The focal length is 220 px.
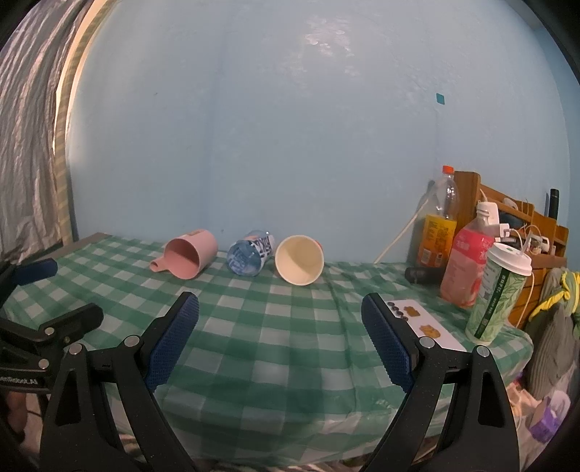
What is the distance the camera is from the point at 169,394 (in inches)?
5.57

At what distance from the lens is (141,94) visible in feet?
1.358

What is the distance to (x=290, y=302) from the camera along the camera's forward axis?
0.327 meters

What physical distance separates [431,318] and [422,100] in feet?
1.673

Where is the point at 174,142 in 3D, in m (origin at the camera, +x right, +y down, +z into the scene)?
(-0.253, -0.220, 0.453)

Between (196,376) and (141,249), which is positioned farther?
(141,249)

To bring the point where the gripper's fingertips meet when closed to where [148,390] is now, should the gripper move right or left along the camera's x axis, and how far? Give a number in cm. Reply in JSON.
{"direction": "left", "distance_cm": 4.1}

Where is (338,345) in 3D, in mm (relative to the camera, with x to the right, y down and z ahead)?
(69, 130, 238)

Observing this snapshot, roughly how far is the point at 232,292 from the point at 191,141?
0.351 m

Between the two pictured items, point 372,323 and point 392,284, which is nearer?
point 372,323

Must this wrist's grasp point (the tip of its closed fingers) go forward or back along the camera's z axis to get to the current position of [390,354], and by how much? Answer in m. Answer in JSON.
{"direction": "back", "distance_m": 0.057}

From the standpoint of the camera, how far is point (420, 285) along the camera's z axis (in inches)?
15.50

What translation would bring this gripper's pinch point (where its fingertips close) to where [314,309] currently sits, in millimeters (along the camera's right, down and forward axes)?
(48, 70, 185)

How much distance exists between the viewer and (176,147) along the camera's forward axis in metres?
0.456

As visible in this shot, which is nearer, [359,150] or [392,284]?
[392,284]

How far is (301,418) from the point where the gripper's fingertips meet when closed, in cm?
11.7

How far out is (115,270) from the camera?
13.08 inches

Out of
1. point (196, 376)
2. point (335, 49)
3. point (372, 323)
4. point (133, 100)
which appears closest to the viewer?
point (372, 323)

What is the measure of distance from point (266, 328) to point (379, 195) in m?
0.390

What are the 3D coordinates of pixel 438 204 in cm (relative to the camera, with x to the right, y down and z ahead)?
(40.7, -8.2, 47.2)

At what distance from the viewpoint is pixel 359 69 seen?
399mm

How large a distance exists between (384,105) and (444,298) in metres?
0.442

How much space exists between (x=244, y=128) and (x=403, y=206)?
41.5 centimetres

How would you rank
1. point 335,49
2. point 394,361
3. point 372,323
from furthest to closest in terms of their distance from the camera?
1. point 335,49
2. point 372,323
3. point 394,361

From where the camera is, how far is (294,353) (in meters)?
0.223

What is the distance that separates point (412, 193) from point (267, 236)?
36.7 centimetres

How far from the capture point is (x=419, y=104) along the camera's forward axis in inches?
16.28
